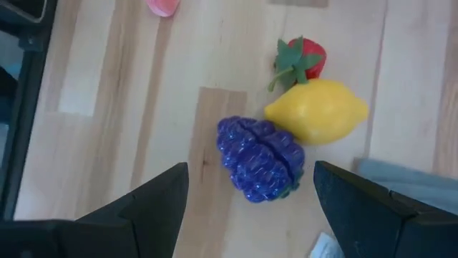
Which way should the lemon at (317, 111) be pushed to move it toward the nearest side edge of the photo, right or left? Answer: right
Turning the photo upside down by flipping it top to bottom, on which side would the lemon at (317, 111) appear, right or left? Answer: right
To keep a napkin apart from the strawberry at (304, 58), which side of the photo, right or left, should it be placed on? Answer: left
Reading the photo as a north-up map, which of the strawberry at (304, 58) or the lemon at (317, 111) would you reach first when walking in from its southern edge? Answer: the lemon
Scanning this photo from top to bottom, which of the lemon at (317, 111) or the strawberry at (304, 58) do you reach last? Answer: the lemon
